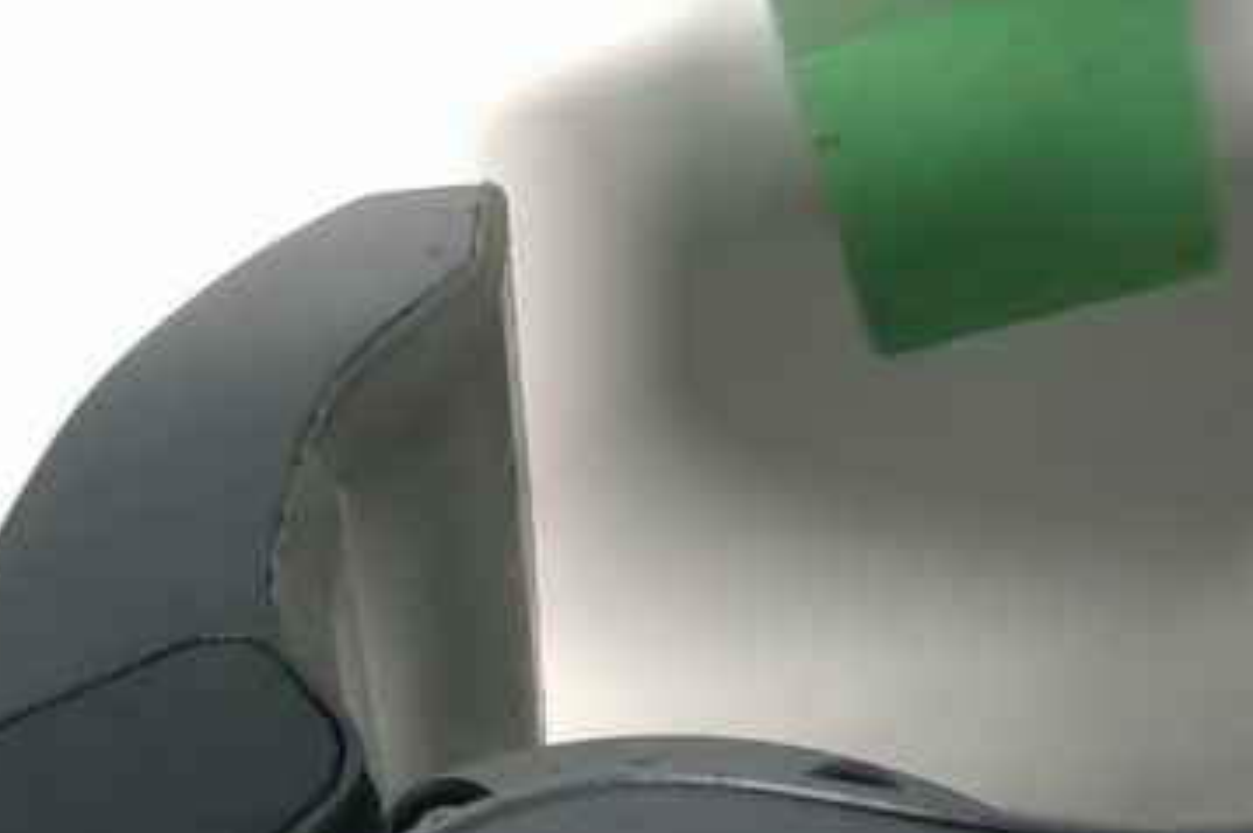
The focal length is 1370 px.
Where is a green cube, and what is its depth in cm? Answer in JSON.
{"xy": [1002, 106], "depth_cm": 14.6}
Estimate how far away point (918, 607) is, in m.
0.23
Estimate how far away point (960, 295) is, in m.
0.16
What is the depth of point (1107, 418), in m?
0.21
